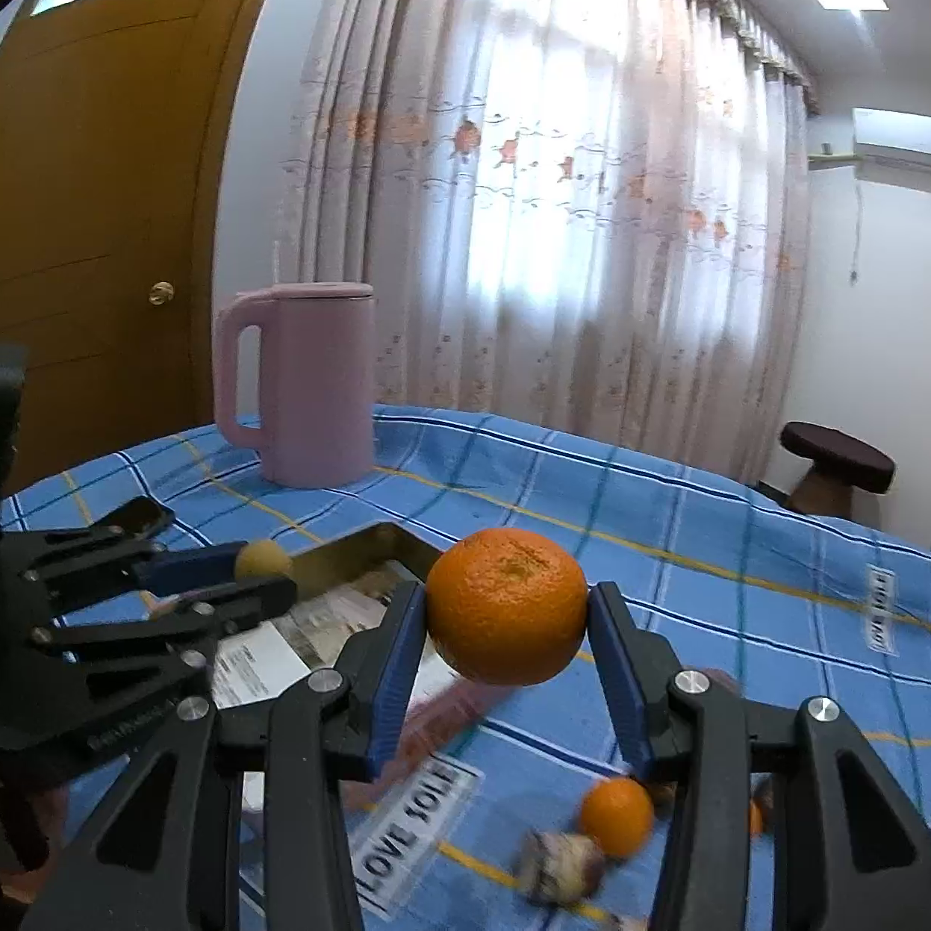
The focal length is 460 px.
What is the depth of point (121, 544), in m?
0.14
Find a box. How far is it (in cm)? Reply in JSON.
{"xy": [380, 551], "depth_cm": 34.4}
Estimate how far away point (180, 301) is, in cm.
83.6
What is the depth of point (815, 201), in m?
1.76
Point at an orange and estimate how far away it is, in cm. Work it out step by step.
Position in the image: (507, 607)
Edge pixels: (426, 600), (585, 613)
Size in the image = √((585 − 426)² + (613 − 600)²) = 160 px
Physical size ≈ 4.1 cm
Depth = focal length × physical size / size in the image = 460 × 4.1 / 160 = 11.8 cm
